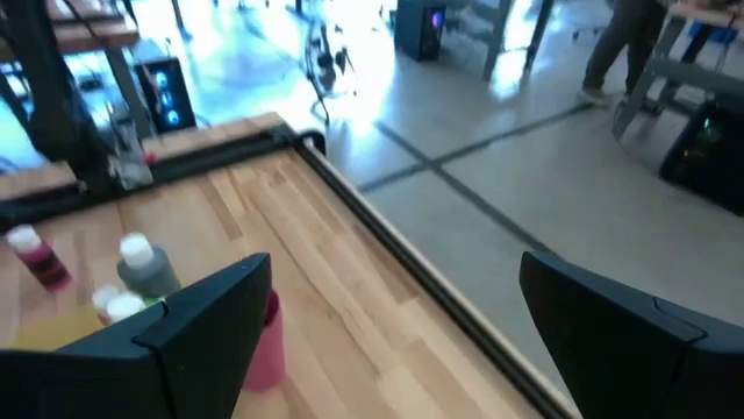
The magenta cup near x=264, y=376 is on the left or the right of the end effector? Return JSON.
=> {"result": "left"}
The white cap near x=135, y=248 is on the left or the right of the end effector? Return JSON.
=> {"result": "left"}
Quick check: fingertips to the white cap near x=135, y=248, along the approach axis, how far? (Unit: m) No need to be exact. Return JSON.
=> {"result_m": 0.25}
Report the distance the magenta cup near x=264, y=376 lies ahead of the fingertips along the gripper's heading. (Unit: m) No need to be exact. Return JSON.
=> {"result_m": 0.23}
